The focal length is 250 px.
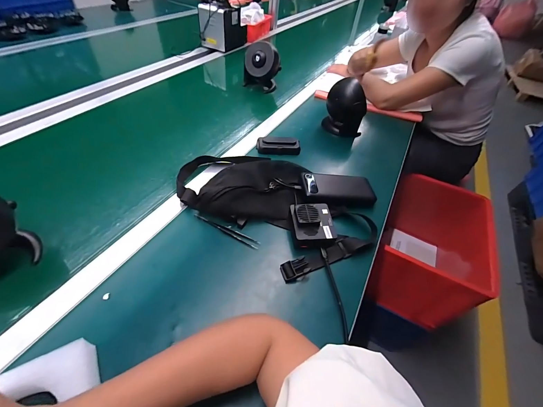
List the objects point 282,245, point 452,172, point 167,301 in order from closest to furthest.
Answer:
1. point 167,301
2. point 282,245
3. point 452,172

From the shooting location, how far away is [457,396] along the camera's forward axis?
954 mm

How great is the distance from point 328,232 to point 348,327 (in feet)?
0.479

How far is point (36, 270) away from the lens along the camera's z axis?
0.379 m

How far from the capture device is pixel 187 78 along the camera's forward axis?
3.613ft

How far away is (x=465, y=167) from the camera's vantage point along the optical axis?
974 mm

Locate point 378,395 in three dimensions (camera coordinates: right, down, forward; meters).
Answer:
(0.072, 0.130, 0.172)

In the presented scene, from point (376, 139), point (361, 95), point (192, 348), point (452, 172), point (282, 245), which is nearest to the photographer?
point (192, 348)

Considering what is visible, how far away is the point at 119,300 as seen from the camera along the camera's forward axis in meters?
0.356

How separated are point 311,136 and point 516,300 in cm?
135.2

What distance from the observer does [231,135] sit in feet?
2.170

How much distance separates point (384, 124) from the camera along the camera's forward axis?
0.844m

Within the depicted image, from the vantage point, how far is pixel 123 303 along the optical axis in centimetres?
35.4

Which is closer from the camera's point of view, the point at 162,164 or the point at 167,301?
the point at 167,301

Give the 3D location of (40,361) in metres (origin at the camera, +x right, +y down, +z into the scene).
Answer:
(-0.246, 0.169, 0.269)

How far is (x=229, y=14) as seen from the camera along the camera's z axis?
3.226 ft

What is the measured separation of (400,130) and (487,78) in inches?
10.92

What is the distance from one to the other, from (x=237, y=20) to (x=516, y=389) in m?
1.909

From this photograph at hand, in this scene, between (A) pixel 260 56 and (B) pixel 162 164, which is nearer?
(B) pixel 162 164

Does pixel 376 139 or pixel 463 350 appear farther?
pixel 463 350

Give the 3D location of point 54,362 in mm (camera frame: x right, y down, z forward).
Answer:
(-232, 171, 271)

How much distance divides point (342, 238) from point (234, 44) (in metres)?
1.019

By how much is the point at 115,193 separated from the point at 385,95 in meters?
0.801
